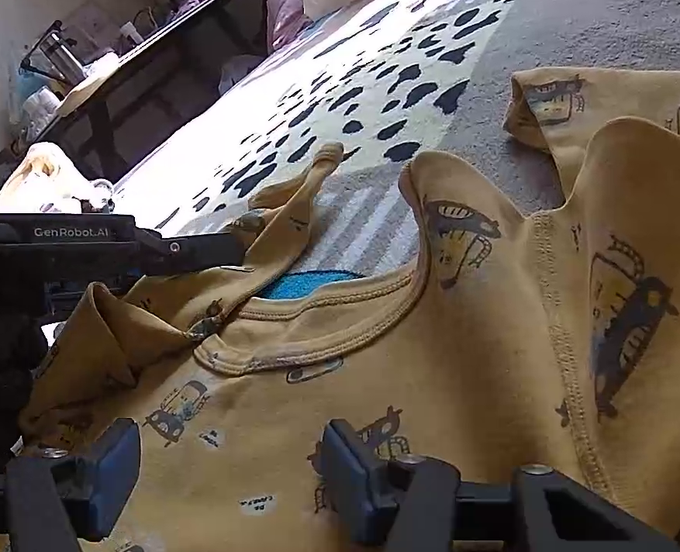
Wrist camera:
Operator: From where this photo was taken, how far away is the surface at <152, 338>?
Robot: about 242 millimeters
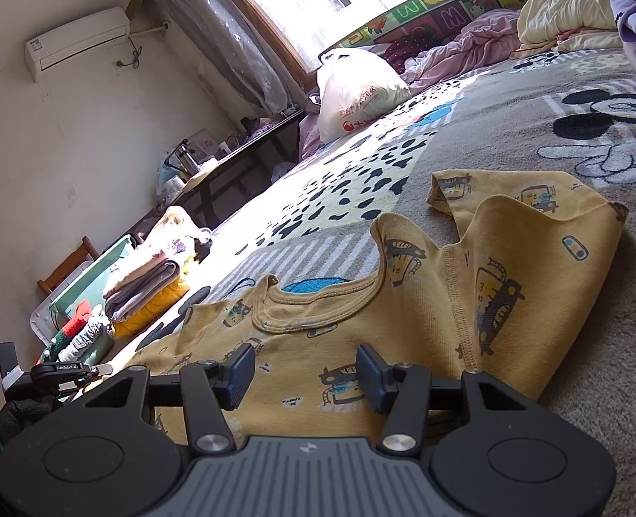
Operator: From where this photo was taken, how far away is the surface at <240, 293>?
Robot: about 336 millimeters
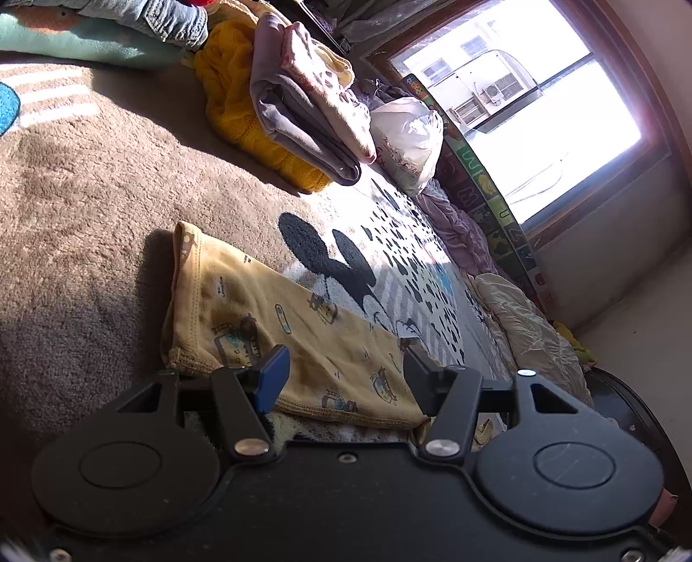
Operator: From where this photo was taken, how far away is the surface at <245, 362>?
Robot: about 157 millimeters
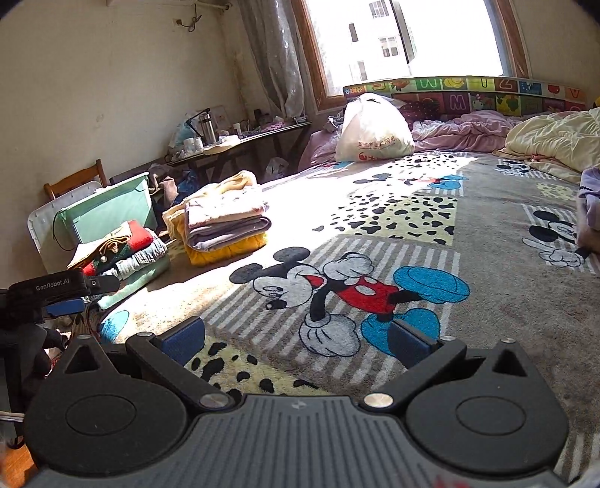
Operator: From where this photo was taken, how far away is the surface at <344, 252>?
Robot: about 502 millimeters
